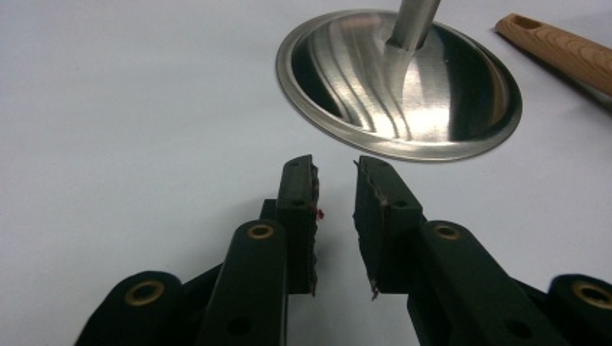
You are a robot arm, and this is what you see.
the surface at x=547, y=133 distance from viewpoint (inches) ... 6.7
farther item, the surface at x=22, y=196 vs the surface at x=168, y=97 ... surface at x=168, y=97
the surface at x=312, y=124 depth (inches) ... 6.4
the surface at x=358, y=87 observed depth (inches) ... 6.8
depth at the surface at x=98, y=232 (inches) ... 4.7
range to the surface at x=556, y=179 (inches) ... 5.9
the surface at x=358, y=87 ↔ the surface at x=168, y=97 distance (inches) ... 4.1
